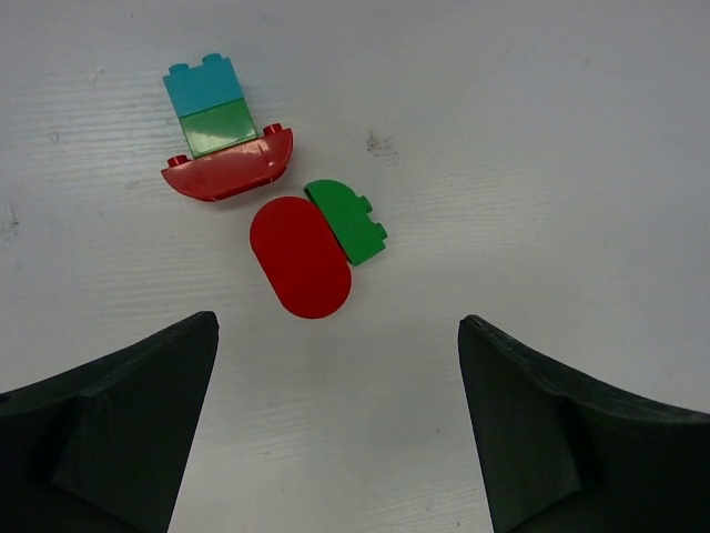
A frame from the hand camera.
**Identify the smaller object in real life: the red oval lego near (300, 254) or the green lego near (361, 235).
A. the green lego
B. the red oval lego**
A

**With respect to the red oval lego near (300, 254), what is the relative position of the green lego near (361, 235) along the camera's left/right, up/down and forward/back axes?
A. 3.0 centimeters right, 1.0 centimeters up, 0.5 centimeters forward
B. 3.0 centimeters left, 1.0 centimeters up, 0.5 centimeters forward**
A

